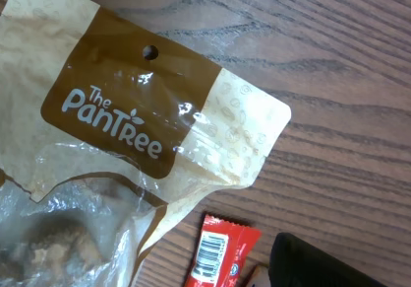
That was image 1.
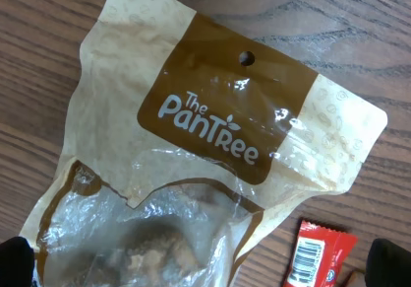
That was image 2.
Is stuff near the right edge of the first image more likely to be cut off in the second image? Yes.
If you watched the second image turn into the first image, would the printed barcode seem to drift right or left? Left.
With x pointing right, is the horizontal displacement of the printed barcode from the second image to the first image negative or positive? Negative.
